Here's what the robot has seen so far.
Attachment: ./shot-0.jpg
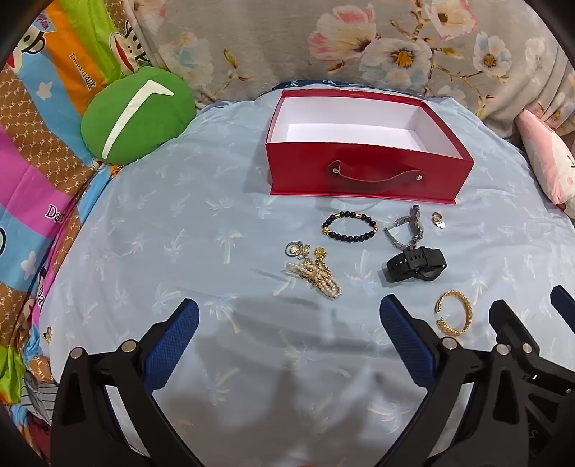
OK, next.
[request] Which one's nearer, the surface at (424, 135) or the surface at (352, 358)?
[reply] The surface at (352, 358).
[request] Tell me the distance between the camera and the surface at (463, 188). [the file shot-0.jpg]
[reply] 32.6 cm.
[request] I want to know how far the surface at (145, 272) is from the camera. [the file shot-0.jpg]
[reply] 27.4 cm.
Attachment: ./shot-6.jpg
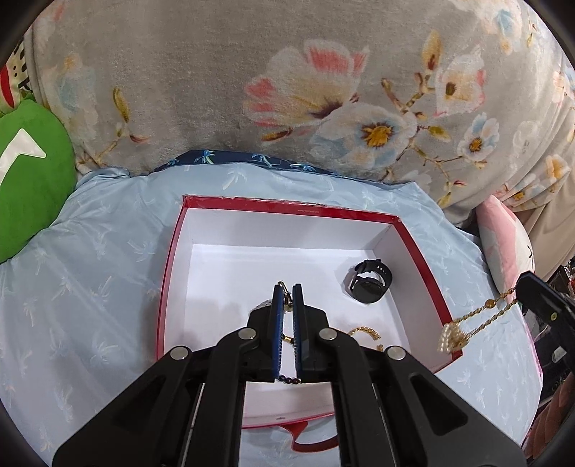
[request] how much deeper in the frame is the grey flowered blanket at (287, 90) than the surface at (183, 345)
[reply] 8.5 cm.
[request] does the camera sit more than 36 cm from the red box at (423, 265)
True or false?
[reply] False.
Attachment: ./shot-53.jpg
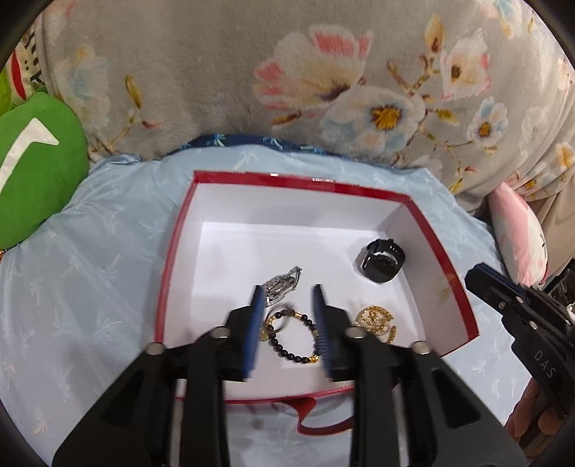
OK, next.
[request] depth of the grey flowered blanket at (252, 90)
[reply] 30.9 cm.
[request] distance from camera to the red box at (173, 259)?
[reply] 17.7 cm.
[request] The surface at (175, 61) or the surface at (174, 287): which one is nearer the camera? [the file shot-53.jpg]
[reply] The surface at (174, 287).
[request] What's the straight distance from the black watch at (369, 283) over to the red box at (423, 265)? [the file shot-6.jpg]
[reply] 8.7 cm.
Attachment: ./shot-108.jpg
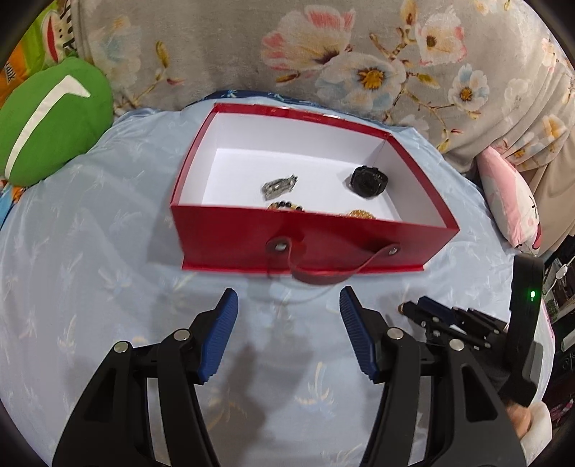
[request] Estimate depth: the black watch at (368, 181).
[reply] 33.6 cm.
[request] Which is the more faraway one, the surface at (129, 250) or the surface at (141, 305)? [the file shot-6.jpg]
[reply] The surface at (129, 250).
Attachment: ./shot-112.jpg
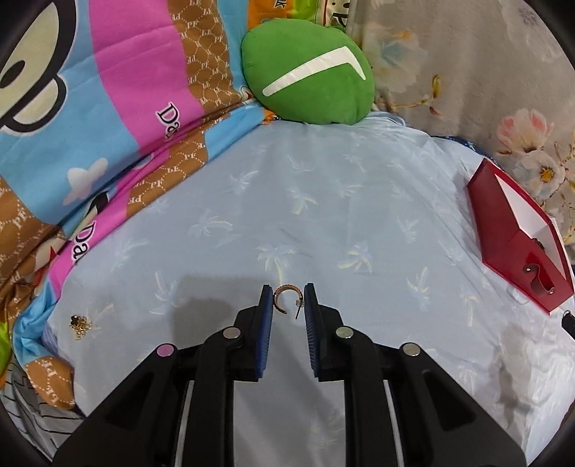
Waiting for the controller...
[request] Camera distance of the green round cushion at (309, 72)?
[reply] 36.2 cm.
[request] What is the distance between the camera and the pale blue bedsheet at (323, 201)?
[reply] 28.0 cm.
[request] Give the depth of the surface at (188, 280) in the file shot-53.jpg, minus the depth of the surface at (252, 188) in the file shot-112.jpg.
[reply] -5.5 cm.
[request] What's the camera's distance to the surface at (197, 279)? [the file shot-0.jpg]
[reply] 26.5 cm.
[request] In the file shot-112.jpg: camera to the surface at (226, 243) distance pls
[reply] 22.3 cm.
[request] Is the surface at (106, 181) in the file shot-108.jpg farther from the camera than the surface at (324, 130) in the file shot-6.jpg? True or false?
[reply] False.
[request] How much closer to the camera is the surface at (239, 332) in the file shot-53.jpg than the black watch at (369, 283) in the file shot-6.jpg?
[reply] 21.0 cm.
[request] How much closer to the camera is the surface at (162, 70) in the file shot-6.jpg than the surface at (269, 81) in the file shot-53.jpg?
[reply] 7.6 cm.
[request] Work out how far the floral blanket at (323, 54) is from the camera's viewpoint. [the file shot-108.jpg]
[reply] 35.2 cm.
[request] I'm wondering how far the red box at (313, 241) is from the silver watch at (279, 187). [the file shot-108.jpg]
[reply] 13.5 cm.
